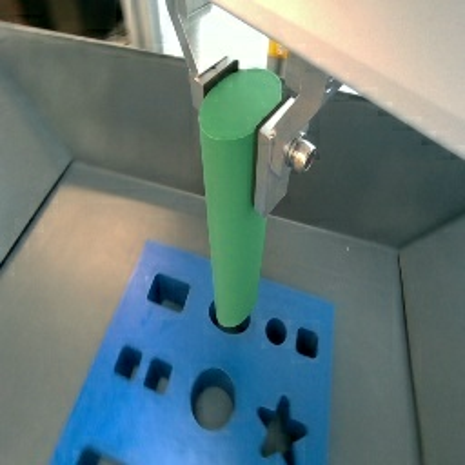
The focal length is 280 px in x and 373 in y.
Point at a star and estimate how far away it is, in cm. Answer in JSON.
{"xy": [284, 431], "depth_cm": 28.5}
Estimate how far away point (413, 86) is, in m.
0.064
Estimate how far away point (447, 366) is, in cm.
30.2
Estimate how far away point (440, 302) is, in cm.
33.4
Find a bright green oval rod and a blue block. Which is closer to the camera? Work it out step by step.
Bright green oval rod: at (231, 113), depth ≈ 11.9 cm
Blue block: at (144, 382), depth ≈ 27.4 cm
Compare the depths: 11.9 < 27.4
Closer: bright green oval rod
